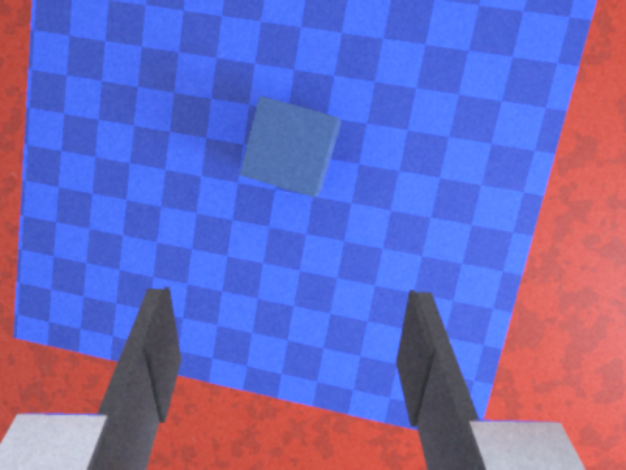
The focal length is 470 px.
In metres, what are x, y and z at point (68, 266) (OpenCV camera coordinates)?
(-0.142, 0.019, 0.268)

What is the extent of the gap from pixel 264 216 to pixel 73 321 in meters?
0.133

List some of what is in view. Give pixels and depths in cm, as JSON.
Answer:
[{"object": "block", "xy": [290, 146], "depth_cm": 20.9}]

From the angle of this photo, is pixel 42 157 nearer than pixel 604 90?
No

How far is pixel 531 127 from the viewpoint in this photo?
0.234 metres

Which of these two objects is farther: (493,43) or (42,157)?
(42,157)

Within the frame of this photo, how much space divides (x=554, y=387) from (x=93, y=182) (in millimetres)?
271

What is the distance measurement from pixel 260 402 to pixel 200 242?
0.099m

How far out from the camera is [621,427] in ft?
0.837

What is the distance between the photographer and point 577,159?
235 mm

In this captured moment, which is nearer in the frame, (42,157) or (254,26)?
(254,26)

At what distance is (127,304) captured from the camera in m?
0.268

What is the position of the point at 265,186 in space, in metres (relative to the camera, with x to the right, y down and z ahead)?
(-0.025, -0.026, 0.250)

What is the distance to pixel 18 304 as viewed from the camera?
0.901 ft

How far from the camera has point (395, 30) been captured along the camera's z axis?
23.1 cm

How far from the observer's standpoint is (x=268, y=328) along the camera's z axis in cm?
26.3

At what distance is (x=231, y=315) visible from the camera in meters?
0.264

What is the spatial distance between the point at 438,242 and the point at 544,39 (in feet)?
0.347
